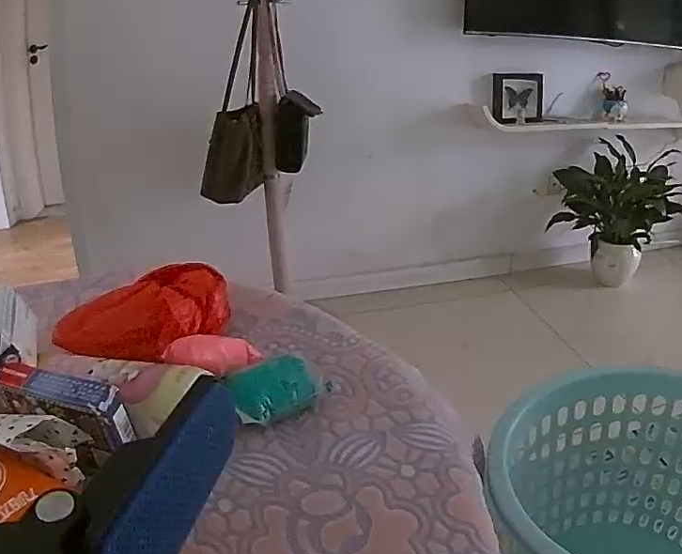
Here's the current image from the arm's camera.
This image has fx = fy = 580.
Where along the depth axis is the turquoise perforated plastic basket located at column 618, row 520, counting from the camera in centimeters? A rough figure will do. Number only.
52
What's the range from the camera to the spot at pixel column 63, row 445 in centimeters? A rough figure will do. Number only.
27
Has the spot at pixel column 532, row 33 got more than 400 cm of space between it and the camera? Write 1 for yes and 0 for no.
0
